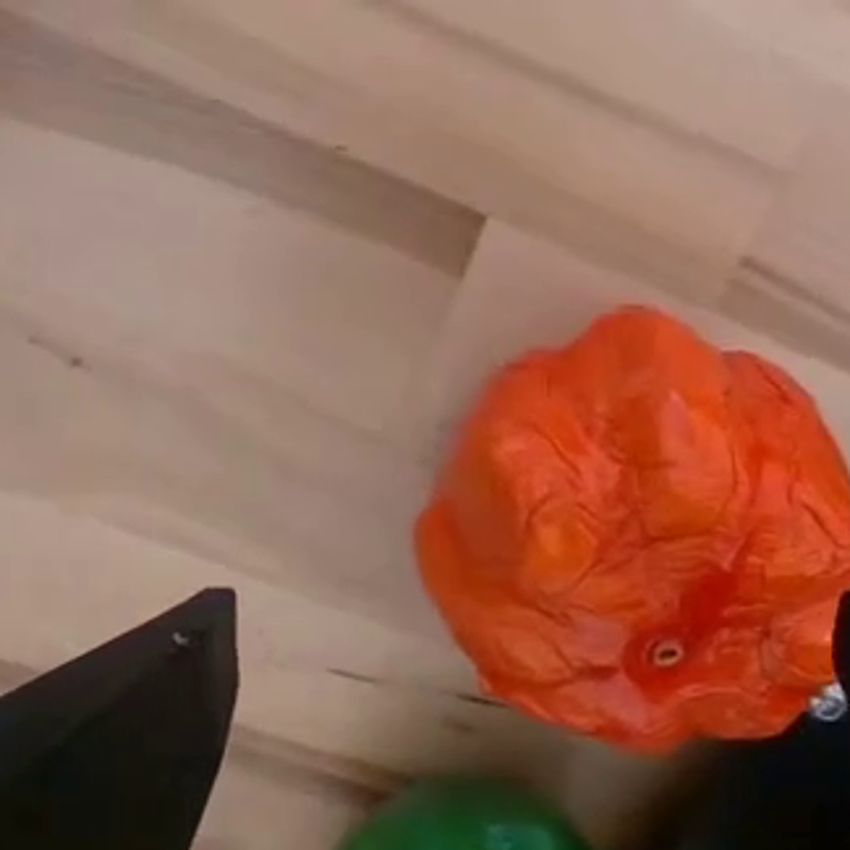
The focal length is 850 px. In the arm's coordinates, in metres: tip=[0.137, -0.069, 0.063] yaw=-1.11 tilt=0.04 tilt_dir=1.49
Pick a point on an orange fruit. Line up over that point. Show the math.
Orange fruit: pixel (647, 537)
Going straight down, the gripper lands at: (535, 528)
Gap right in the picture ~ 0.019 m
Gap up in the picture ~ -0.004 m
Picture right, in the arm's axes = (cos(yaw), sin(yaw)) = (cos(-1.11), sin(-1.11)) = (0.445, -0.896)
Picture up, in the arm's axes = (-sin(yaw), cos(yaw)) = (0.896, 0.445)
Move = gap right * picture right + gap up * picture up = 0.019 * (0.445, -0.896) + (-0.004) * (0.896, 0.445) = (0.005, -0.019) m
New position = tip + move = (0.137, -0.069) + (0.005, -0.019) = (0.142, -0.088) m
Distance to move = sqrt(0.005**2 + (-0.019)**2) = 0.01965 m
Lined up already (within 0.02 m)? 0.01965 < 0.02, so yes
